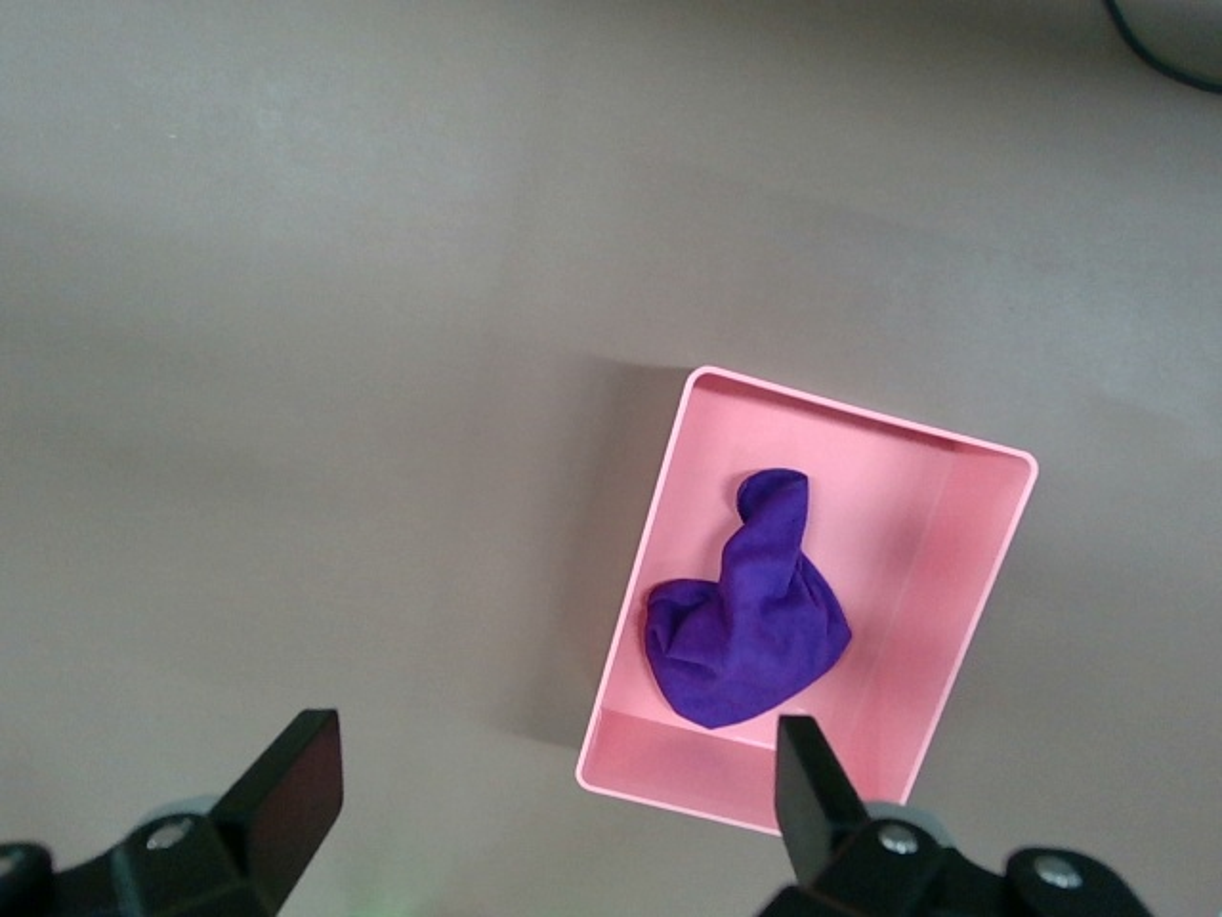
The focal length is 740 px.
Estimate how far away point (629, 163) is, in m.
0.548
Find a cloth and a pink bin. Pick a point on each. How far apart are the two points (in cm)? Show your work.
Cloth: at (739, 640), depth ~ 57.8 cm
Pink bin: at (919, 505), depth ~ 59.9 cm
Gap across the image ~ 18.3 cm
Depth gap = 59.9 - 57.8 = 2.1 cm
Distance = sqrt(gap across the image**2 + depth gap**2) = sqrt(18.3**2 + 2.1**2) = 18.4 cm
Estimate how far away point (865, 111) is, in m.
0.537
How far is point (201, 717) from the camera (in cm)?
65.3
